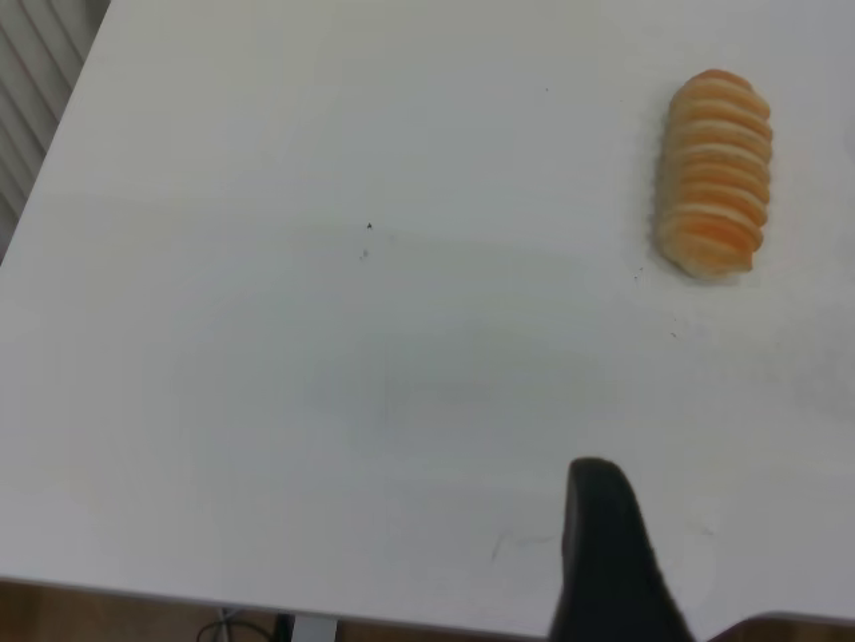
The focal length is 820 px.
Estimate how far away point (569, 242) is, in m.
0.506
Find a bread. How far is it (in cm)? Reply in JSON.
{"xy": [714, 187], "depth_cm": 47.9}
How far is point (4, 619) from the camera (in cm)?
114.9
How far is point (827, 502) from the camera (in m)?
0.433
